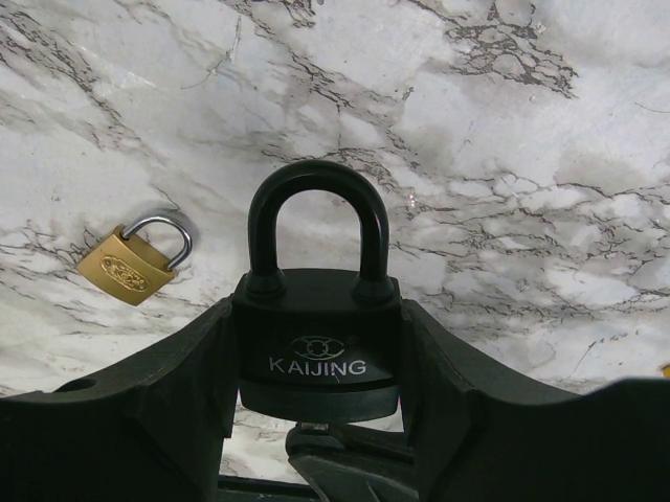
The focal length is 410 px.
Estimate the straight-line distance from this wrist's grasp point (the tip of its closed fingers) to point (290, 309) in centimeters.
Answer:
2.8

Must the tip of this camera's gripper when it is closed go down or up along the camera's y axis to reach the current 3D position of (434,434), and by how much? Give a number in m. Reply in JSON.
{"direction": "down", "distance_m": 0.019}

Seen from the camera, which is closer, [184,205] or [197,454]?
[197,454]

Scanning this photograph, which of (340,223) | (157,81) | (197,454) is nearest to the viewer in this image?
(197,454)

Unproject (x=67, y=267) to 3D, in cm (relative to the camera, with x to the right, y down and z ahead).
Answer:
(-14.1, 0.6, 21.2)

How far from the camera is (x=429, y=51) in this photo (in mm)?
169

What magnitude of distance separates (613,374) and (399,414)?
0.588 feet

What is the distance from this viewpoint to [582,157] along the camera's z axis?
20.8 cm

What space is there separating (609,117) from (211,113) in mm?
187

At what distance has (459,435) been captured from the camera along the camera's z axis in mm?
69

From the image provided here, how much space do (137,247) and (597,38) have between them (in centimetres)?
23.0

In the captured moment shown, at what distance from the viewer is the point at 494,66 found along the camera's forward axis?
0.176 metres

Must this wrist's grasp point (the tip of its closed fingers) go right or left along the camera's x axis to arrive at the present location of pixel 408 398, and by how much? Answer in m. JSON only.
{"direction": "right", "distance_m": 0.027}

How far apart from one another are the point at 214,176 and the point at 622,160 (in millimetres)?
207

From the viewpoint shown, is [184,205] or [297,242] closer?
[184,205]

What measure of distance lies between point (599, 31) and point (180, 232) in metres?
0.207

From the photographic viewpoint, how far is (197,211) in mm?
201

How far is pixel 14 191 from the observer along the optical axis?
0.185 metres

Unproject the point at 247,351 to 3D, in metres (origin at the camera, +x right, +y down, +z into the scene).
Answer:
(-0.029, 0.030, 0.129)

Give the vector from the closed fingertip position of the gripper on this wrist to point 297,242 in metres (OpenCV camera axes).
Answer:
(-0.015, -0.026, 0.070)

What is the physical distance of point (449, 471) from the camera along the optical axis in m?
0.076

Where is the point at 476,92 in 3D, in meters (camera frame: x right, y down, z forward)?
(0.062, -0.073, 0.182)

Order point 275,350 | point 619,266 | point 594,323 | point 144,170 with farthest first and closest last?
point 594,323 > point 619,266 > point 144,170 > point 275,350

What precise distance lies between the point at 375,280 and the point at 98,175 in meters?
0.141

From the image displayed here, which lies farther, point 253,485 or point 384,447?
point 253,485

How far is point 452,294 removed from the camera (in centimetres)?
25.5

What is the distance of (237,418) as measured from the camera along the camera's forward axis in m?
0.309
